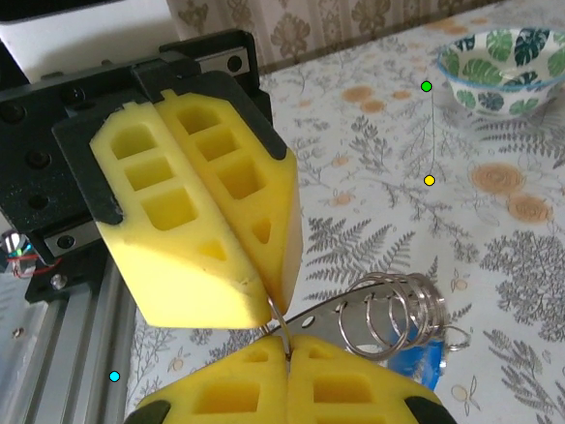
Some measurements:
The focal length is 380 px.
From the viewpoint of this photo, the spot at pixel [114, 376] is 0.27 m away.
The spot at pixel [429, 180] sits 0.34 m from the camera.
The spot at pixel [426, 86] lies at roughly 0.45 m from the camera.
